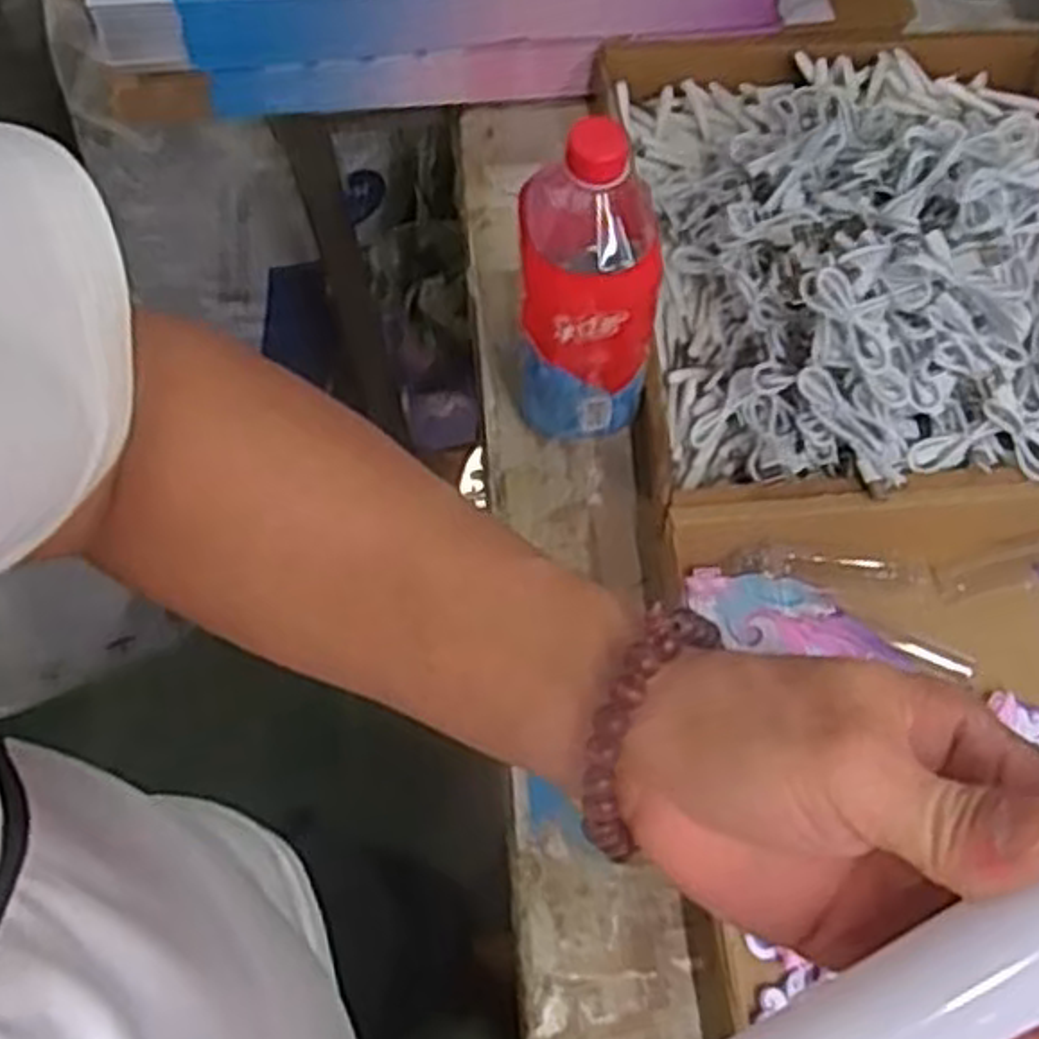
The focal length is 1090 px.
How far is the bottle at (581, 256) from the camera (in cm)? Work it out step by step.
Opposite edges: (591, 113), (589, 438)
Physical size ~ 18.0 cm
Apparent size = sqrt((591 - 589)**2 + (438 - 113)**2) = 325 px
Distance = focal length * physical size / apparent size = 1090 * 18.0 / 325 = 60.4 cm
